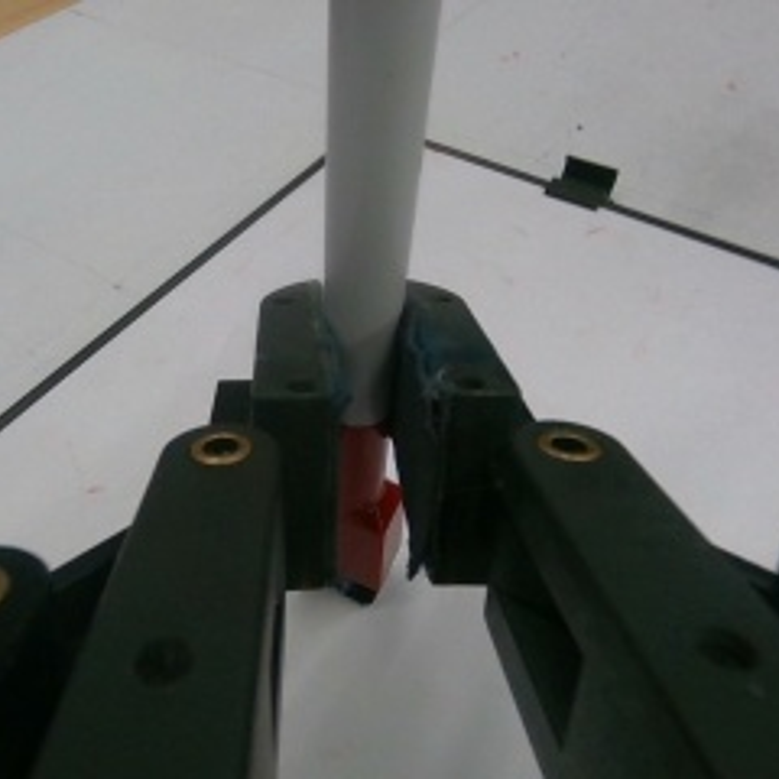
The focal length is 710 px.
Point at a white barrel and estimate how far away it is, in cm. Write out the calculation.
Location: (368, 277)
Endpoints: (327, 206), (414, 214)
Size in the image = √((414 - 327)² + (214 - 206)²) = 87 px
Physical size ≈ 1.1 cm
Depth = focal length × physical size / size in the image = 710 × 1.1 / 87 = 9.0 cm
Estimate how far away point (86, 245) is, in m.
0.204
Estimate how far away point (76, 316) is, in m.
0.185
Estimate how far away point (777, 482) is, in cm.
14.5
